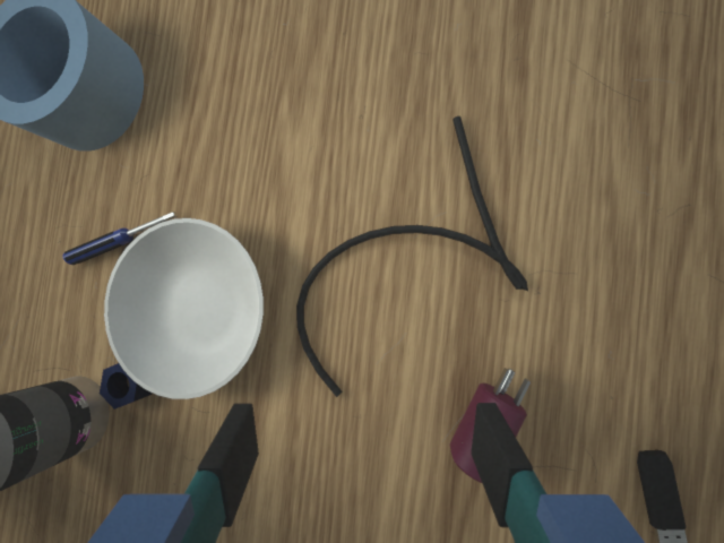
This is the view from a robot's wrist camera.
Q: In terms of distance from the camera, does the screwdriver at (109, 241) exceed the plug at (506, 406)?
A: Yes
Q: How far is the bowl at (183, 308) from me, looking through this camera?
A: 254 mm
Q: Quick one: depth of the nut at (119, 387)?
A: 257 mm
Q: What is the depth value of the point at (396, 224)?
A: 232 mm
Q: Between the point at (388, 11) and the point at (587, 203), which is at greater depth?
A: The point at (388, 11)
Q: Is the point at (586, 165) less than 100 mm away from where the picture was taken?
A: No
Q: depth from camera for the point at (701, 540)
A: 188 mm
